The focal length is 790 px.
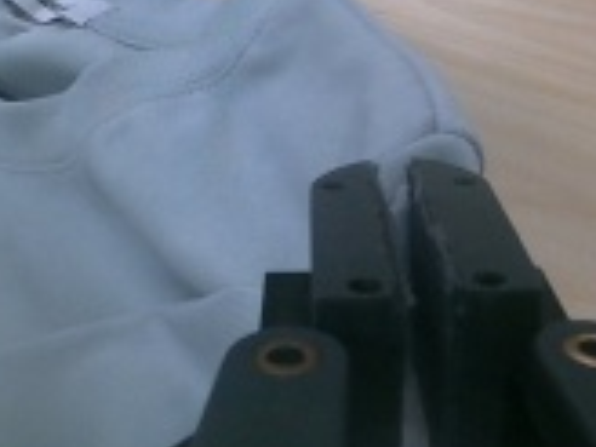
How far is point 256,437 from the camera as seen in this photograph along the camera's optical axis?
0.06 meters

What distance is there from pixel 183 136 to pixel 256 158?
23 millimetres

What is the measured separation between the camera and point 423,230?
0.10 metres

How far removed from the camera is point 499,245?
0.09 m

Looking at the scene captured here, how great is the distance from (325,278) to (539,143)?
0.13 meters

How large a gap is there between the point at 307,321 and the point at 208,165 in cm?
10.2

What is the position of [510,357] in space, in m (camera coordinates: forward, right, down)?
(0.080, 0.022, 0.014)

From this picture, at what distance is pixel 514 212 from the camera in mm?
185

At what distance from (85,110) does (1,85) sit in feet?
0.13

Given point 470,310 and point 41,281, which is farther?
point 41,281

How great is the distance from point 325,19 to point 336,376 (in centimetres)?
13.2

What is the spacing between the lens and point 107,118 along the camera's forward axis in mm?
205

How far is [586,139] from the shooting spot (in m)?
0.19

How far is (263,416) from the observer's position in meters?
0.07

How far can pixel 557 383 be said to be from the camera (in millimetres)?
69

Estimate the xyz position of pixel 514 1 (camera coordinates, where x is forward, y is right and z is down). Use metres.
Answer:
(0.224, 0.063, -0.064)

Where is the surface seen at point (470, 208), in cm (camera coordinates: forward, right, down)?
(9.5, 2.1, -0.2)

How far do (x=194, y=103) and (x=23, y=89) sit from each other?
0.214ft

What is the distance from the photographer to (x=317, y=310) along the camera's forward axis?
0.265ft
